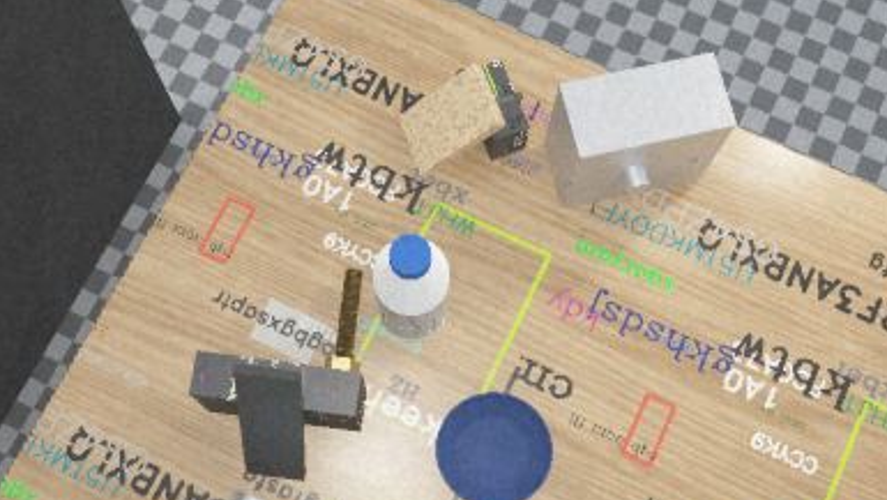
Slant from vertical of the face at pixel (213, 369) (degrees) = 90°
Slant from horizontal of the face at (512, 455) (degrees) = 0°
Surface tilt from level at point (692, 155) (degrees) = 90°
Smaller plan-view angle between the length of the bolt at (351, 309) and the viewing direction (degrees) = 2°
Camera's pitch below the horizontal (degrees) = 71°
